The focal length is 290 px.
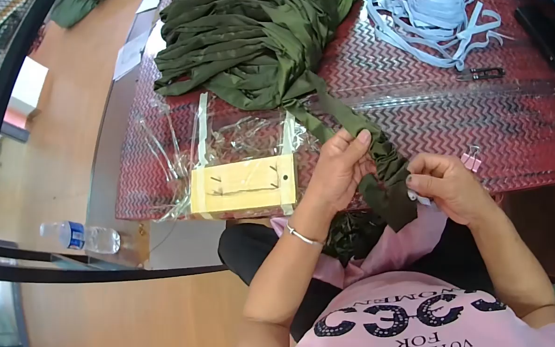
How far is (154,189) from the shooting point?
0.58 m

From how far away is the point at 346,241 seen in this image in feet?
1.97

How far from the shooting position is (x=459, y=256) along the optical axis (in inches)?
19.30

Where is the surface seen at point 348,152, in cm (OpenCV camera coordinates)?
(8.7, -2.6, 34.7)

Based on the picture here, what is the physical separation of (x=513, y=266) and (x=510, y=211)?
563 mm

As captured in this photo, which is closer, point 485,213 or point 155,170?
point 485,213

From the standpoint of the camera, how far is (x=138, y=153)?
628 mm

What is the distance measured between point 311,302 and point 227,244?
0.738ft

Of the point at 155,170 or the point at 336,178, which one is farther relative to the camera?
the point at 155,170

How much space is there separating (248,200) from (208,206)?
7.7cm

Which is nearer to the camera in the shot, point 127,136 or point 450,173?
point 450,173

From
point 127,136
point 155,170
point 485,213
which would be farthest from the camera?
point 127,136

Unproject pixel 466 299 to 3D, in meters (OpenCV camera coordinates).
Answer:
(0.208, 0.146, 0.252)

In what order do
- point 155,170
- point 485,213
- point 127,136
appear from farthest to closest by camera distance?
point 127,136, point 155,170, point 485,213

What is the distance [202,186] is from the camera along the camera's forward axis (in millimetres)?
513

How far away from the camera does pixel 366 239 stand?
0.59 meters

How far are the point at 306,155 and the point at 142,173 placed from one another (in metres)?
0.38

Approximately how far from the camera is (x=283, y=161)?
46.9 centimetres

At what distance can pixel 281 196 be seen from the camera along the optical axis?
1.494 ft

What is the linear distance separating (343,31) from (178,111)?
0.39 metres

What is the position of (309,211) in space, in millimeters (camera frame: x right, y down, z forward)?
(41, 47, 361)

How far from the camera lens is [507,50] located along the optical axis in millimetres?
378

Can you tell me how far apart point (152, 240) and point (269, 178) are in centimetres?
33.4
